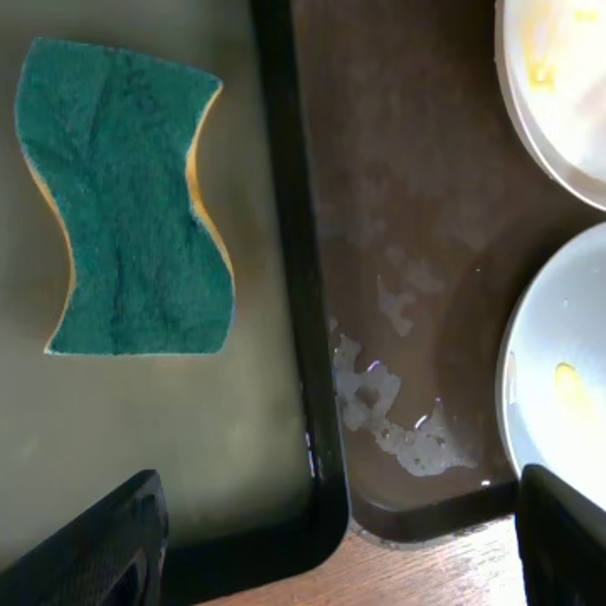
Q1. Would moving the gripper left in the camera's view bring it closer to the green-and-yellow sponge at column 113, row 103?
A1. Yes

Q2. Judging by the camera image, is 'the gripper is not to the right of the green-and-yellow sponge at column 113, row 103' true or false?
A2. False

